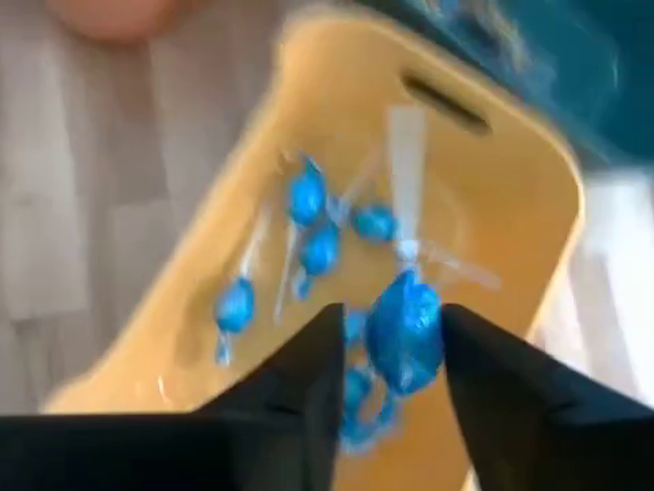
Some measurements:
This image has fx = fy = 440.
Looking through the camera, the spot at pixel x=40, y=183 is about 23 centimetres away.
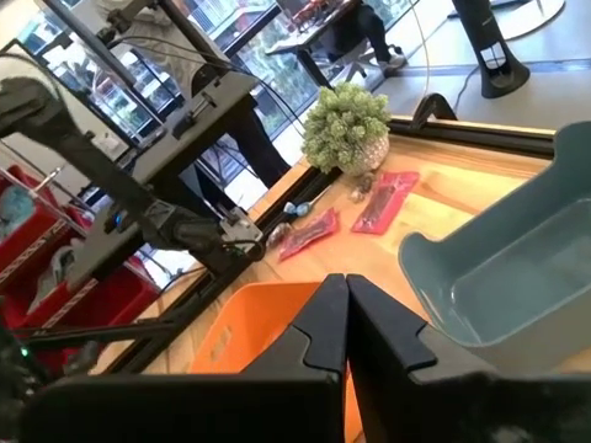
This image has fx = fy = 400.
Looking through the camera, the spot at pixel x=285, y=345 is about 7 centimetres away.
